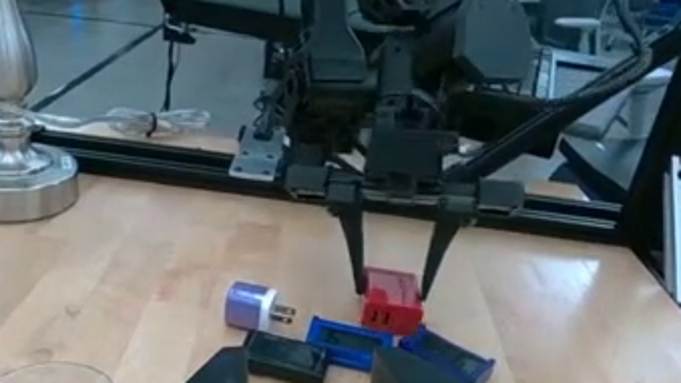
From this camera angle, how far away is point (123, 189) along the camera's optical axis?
2.245ft

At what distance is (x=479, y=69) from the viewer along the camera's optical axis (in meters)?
0.461

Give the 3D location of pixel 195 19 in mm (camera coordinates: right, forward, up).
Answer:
(-258, 1155, 303)

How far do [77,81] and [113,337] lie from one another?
3.397m

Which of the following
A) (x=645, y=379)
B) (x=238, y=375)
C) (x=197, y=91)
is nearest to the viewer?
(x=238, y=375)

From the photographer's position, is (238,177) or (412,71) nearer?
(412,71)

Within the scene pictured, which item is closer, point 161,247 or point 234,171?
point 161,247

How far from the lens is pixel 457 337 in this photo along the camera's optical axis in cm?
52.5

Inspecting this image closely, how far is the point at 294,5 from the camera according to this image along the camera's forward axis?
3.625 ft

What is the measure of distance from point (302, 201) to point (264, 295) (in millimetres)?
250

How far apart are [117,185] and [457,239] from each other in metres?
0.367

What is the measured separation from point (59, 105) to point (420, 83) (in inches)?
121.77

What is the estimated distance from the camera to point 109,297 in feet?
1.624

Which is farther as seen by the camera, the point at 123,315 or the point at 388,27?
the point at 388,27

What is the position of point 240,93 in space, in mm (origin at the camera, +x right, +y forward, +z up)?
(-573, 3678, 548)

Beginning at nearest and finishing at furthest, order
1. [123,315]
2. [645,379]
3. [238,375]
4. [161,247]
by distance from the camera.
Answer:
[238,375]
[123,315]
[645,379]
[161,247]

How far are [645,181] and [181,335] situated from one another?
0.510 m

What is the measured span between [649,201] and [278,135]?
42.0 cm

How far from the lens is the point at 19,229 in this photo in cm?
56.9

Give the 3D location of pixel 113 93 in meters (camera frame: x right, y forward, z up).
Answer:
(-1.218, 3.416, 0.530)

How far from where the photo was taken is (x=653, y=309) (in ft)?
2.040

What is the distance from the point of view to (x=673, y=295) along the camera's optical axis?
651 mm

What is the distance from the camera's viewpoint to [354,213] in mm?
507
